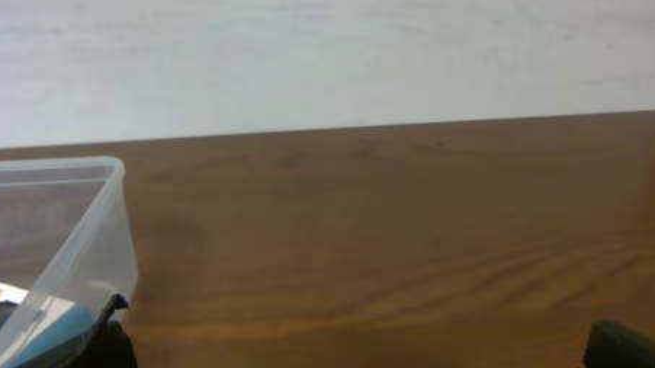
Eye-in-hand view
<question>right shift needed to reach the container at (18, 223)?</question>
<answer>no</answer>
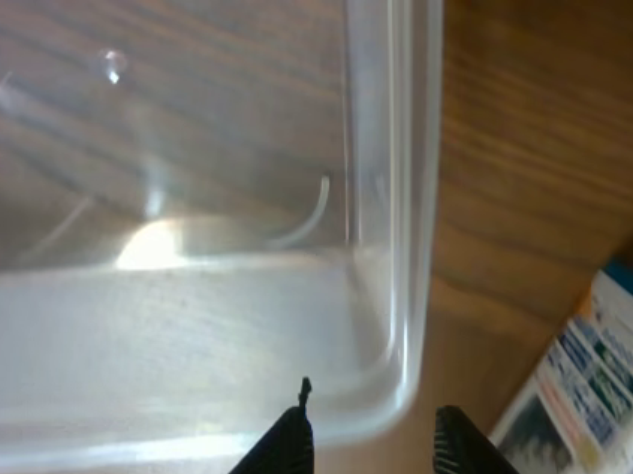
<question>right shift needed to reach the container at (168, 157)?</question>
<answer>no</answer>
